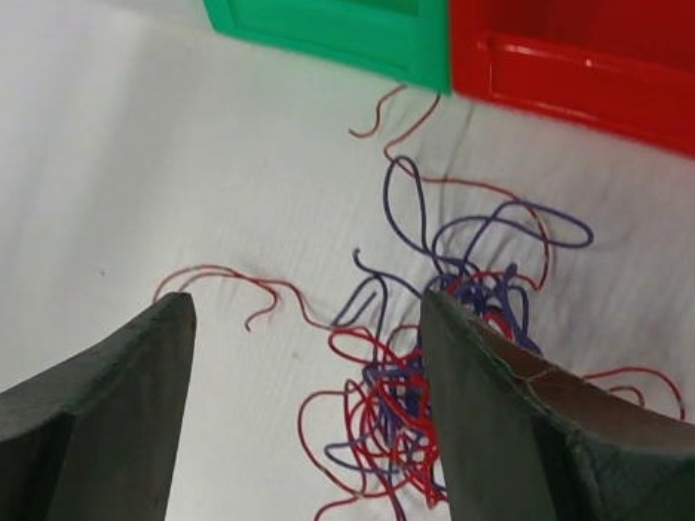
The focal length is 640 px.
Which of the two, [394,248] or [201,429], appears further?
[201,429]

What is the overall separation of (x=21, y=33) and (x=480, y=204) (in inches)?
13.02

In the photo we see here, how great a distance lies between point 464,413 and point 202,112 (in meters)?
0.257

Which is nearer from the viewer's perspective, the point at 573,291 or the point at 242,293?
the point at 573,291

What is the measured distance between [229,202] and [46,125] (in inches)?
6.21

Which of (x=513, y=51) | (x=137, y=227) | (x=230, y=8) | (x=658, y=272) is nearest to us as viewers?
(x=513, y=51)

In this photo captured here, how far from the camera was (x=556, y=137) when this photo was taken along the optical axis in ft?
0.802

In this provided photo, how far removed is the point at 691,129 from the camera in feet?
0.632

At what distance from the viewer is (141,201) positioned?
0.345 m

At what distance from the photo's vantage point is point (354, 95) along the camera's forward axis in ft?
0.936

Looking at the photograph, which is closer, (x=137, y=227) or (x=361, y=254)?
(x=361, y=254)

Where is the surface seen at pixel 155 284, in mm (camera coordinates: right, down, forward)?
(-103, 13, 338)

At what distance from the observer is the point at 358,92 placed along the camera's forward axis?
284 mm

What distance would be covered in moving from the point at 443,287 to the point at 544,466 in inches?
7.46

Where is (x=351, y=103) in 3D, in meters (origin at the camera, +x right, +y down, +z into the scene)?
(0.001, -0.071, 0.286)

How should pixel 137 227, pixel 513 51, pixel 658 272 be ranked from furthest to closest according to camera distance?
pixel 137 227
pixel 658 272
pixel 513 51

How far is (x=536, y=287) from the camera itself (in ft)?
0.806

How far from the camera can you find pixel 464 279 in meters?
0.258

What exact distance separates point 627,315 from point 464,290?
59 millimetres

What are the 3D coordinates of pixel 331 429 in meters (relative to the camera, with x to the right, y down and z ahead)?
(-0.007, 0.074, 0.284)

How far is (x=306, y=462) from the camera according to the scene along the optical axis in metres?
0.290

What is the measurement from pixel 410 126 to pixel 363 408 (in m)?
0.121

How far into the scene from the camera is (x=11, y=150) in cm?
40.4
